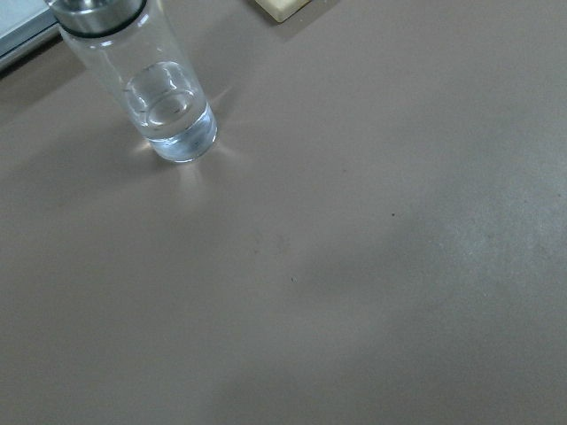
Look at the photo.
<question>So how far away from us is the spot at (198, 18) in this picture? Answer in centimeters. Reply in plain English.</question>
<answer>It's 39.7 centimetres away.</answer>
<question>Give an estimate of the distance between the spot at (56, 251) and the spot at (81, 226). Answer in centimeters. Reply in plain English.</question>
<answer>About 2.8 centimetres apart.</answer>
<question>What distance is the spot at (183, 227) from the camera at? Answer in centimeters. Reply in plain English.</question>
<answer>Around 33.7 centimetres.</answer>
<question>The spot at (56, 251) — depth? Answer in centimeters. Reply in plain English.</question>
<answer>I'd estimate 34.0 centimetres.</answer>
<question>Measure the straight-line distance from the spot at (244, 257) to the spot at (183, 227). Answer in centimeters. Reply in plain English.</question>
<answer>Just about 5.7 centimetres.</answer>
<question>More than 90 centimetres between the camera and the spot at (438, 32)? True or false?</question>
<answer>False</answer>
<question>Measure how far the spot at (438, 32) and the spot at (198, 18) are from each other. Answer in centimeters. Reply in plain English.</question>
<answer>It comes to 22.6 centimetres.</answer>
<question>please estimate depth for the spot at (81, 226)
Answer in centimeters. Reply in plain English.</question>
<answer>34.5 centimetres, roughly.</answer>
